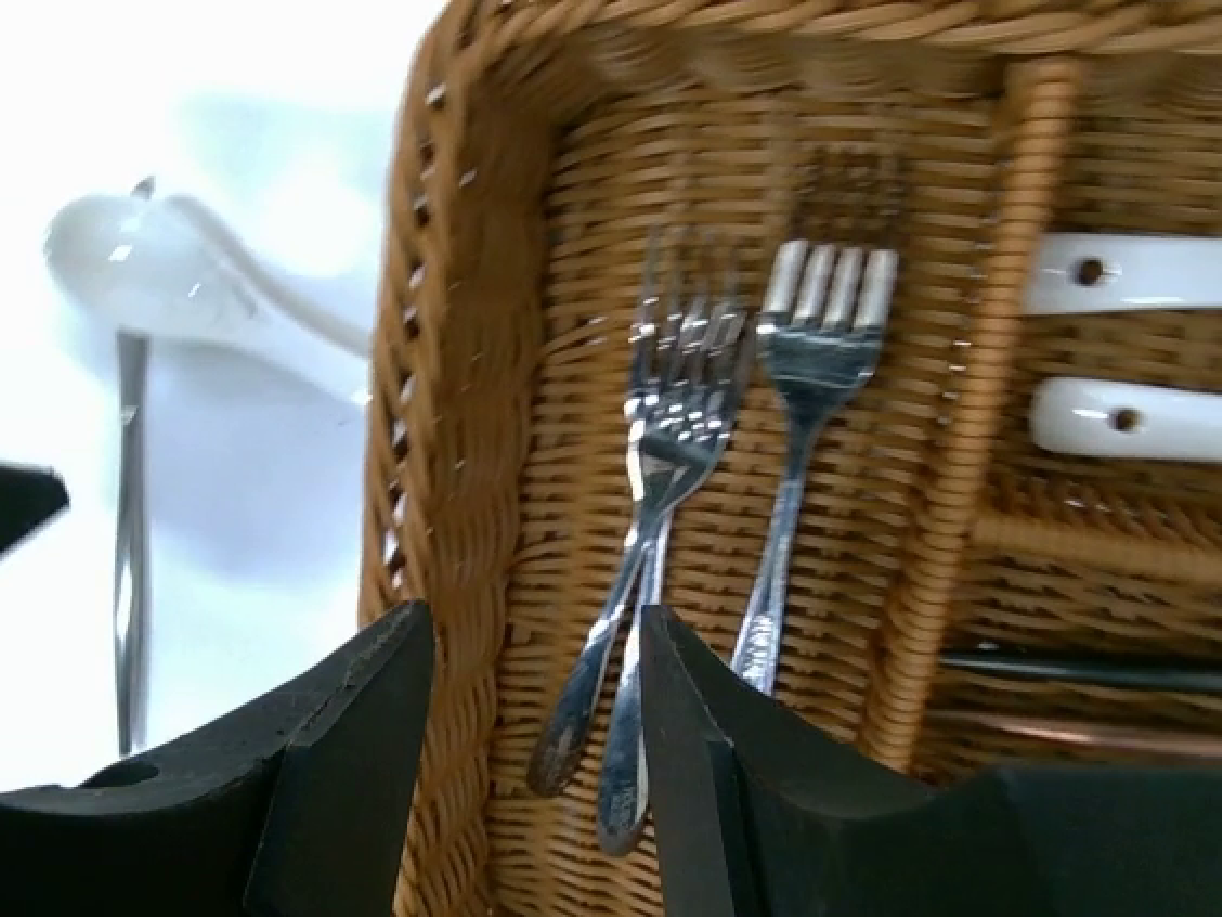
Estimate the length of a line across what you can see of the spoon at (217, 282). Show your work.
Actual span: about 9.8 cm
Endpoints: (48, 229), (352, 325)
Span in the image = sqrt((352 - 48)^2 + (325 - 229)^2) = 319 px
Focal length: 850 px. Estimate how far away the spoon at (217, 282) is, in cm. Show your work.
Distance from the camera = focal length * actual span / span in the image = 850 * 9.8 / 319 = 26.1 cm
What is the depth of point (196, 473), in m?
0.29
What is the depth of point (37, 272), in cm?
29.3
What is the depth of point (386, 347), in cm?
19.5
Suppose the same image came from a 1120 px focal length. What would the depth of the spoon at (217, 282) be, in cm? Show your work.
Distance from the camera = focal length * actual span / span in the image = 1120 * 9.8 / 319 = 34.4 cm
